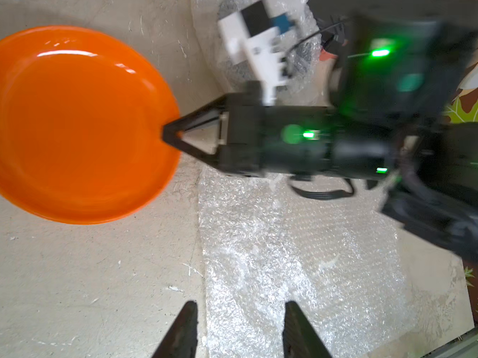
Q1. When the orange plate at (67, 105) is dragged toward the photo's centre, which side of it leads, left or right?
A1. right

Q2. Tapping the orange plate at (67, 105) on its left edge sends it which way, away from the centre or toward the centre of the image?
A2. toward the centre

